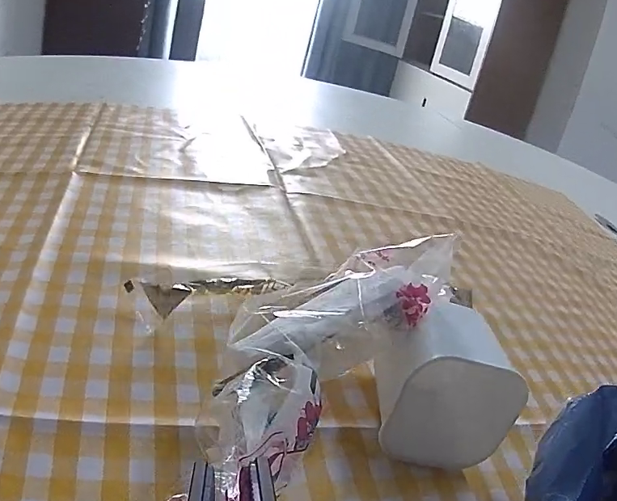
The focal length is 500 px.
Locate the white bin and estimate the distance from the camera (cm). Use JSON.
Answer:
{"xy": [454, 402], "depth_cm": 20.5}

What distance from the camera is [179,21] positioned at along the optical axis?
10.117 feet

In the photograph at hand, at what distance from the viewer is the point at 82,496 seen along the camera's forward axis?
0.16 m

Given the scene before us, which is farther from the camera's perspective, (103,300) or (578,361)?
(578,361)

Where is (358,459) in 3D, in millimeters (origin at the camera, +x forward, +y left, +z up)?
(216, -25, -95)

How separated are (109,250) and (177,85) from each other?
549mm

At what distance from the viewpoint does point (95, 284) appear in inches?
10.94

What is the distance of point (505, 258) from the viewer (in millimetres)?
485

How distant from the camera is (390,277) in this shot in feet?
0.71

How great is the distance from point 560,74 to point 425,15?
3.132ft

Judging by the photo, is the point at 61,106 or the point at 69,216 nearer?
the point at 69,216

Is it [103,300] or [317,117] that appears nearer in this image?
[103,300]

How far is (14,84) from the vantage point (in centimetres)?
66.3

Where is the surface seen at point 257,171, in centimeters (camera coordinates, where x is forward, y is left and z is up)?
(49.5, 4.9, 8.0)

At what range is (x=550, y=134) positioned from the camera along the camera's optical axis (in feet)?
7.88

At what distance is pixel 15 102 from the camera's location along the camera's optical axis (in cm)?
57.7

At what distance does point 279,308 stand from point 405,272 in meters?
0.07

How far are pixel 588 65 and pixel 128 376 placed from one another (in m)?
2.65
